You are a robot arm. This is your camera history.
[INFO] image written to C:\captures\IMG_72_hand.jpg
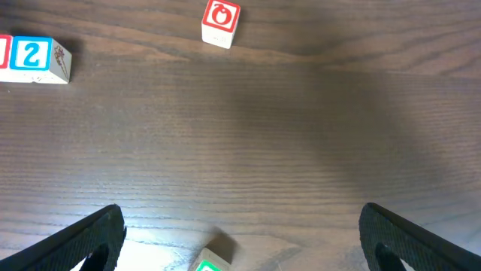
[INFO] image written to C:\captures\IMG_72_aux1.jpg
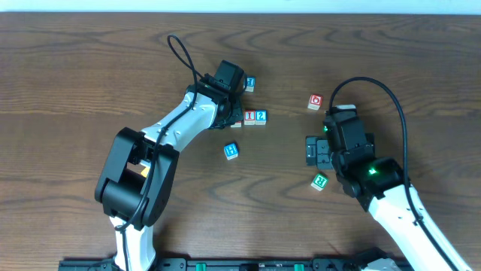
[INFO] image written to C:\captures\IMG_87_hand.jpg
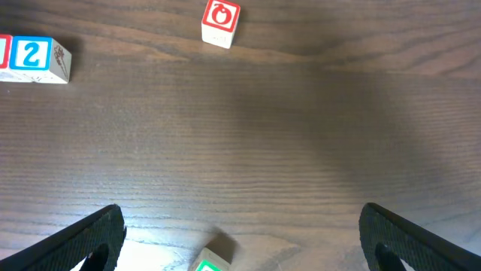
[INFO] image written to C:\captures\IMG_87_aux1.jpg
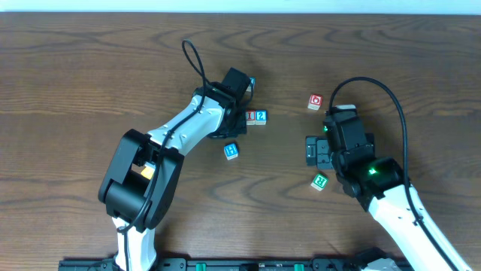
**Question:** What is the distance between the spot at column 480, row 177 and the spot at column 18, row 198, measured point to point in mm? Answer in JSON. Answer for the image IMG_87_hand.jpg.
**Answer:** {"value_mm": 453}

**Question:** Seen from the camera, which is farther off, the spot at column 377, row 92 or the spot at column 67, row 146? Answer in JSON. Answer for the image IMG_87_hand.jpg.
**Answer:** {"value": "spot at column 377, row 92"}

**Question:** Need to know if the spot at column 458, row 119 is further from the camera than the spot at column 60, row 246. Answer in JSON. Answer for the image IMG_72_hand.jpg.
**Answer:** {"value": true}

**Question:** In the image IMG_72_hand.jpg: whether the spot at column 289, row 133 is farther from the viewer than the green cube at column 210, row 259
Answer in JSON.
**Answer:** {"value": true}

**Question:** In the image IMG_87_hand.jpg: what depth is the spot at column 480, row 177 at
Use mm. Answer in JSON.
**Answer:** {"value_mm": 261}

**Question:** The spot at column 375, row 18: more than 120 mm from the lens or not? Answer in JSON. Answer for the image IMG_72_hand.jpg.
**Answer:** {"value": true}

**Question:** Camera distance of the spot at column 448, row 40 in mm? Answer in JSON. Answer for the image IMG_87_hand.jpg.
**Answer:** {"value_mm": 282}

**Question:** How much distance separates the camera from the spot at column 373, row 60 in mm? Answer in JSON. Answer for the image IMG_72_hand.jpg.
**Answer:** {"value_mm": 267}

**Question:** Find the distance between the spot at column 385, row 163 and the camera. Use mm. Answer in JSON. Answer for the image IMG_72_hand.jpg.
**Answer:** {"value_mm": 251}

